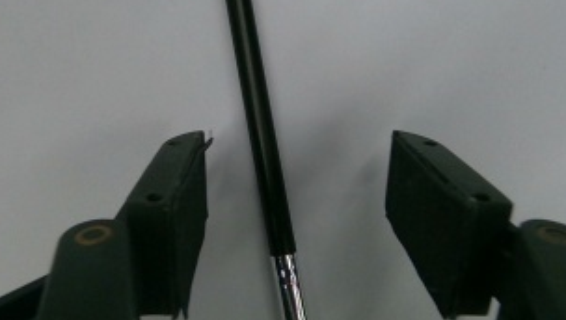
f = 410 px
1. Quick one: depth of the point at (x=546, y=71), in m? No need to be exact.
0.12 metres
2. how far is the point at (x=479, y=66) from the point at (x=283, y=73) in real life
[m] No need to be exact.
0.06 metres
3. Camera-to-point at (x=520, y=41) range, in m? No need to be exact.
0.12 metres
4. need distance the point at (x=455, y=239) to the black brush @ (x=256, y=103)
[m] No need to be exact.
0.06 metres
